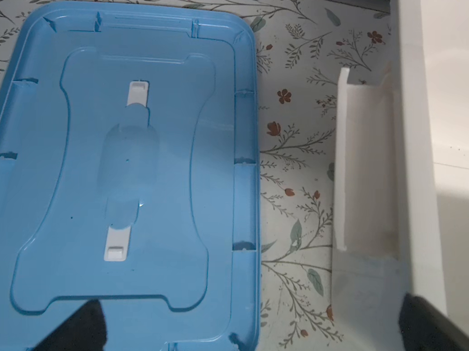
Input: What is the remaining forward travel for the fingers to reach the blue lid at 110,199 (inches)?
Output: 6.5 inches
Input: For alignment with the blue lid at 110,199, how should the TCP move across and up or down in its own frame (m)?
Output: left by 0.127 metres / down by 0.079 metres
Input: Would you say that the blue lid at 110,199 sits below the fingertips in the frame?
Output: no
